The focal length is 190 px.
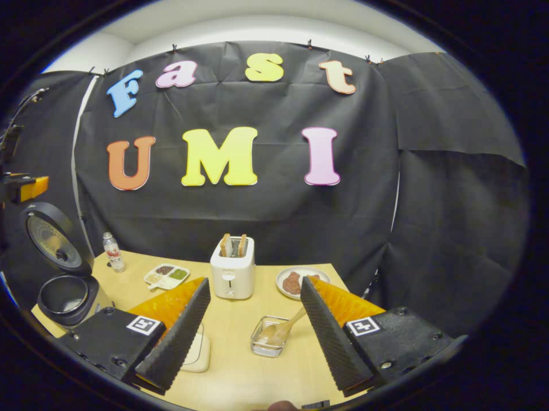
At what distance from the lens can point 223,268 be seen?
1.578ft

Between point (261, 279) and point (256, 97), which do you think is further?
point (256, 97)

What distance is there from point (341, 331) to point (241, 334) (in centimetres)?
44.0

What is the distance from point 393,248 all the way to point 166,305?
3.484ft

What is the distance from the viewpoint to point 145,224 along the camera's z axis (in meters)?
0.748

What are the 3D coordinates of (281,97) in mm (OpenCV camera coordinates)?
(49, -587, 749)

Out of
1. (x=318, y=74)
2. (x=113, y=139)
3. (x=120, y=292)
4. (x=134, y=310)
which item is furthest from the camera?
(x=318, y=74)

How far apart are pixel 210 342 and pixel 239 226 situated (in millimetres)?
581

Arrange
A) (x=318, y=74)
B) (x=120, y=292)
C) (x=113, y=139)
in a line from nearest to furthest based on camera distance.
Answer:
(x=120, y=292) → (x=113, y=139) → (x=318, y=74)

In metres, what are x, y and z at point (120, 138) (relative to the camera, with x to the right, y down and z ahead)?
(-0.751, -0.389, 0.619)

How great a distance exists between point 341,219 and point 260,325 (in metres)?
0.672

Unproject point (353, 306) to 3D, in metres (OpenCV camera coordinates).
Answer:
(0.050, 0.068, 0.088)

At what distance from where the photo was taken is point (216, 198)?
0.796 m

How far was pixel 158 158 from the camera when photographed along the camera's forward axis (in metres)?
0.721

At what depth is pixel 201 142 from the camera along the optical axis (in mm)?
751

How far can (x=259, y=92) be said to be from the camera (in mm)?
733

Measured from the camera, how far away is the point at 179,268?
643 mm

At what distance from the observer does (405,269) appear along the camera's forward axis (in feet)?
2.369

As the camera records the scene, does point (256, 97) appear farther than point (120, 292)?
Yes

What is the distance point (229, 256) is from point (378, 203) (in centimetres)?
76.3

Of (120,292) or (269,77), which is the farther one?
(269,77)

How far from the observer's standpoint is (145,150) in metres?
0.690

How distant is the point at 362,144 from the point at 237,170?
2.054ft
